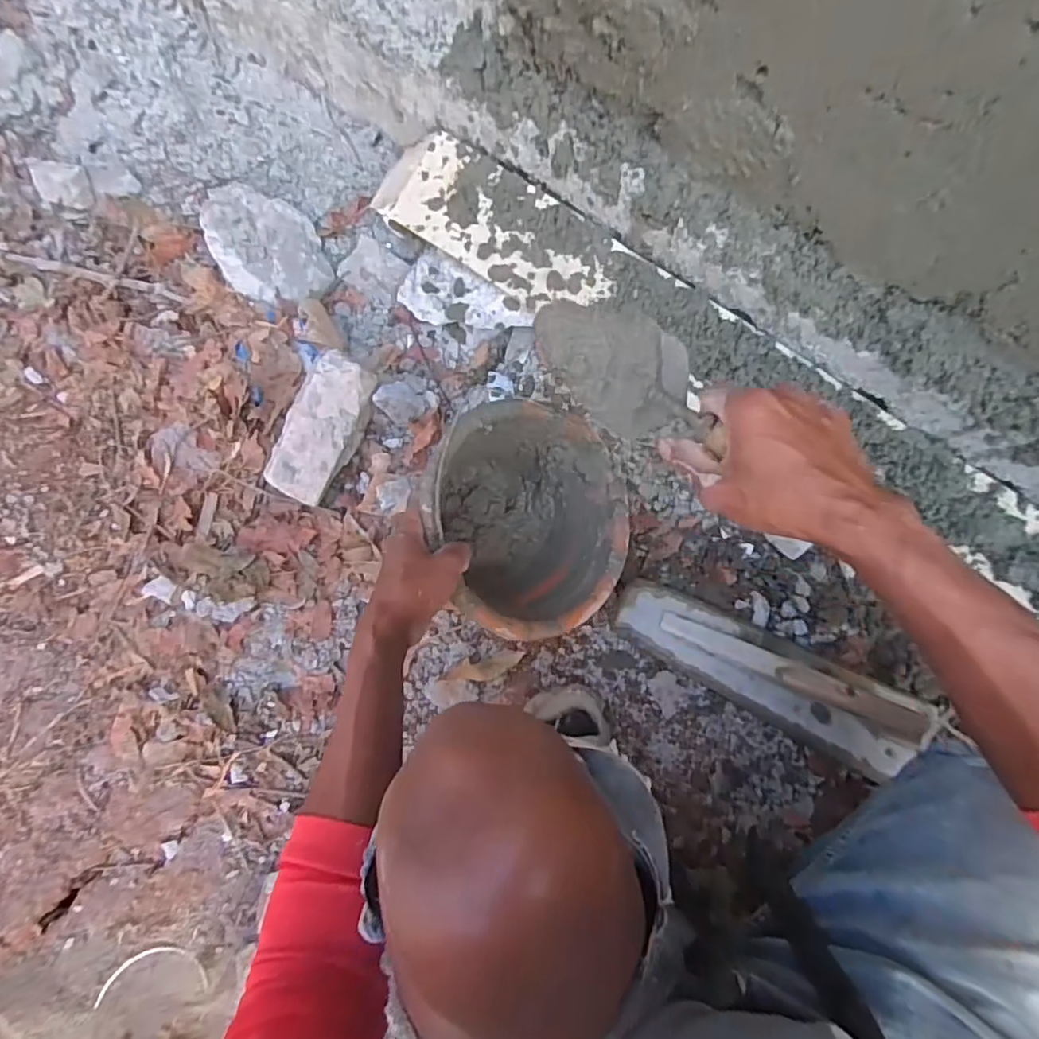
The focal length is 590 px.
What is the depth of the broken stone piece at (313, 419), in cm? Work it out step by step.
Opposite edges: (358, 364), (287, 497)
Physical size ≈ 20.9 cm
Size in the image = √((358 − 287)² + (497 − 364)²) = 151 px
Distance from the camera = focal length × physical size ÷ size in the image = 590 × 20.9 ÷ 151 = 81.7 cm
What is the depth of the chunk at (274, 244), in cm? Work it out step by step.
Opposite edges: (205, 242), (321, 242)
Physical size ≈ 17.6 cm
Size in the image = 321 − 205 = 116 px
Distance from the camera = focal length × physical size ÷ size in the image = 590 × 17.6 ÷ 116 = 89.5 cm
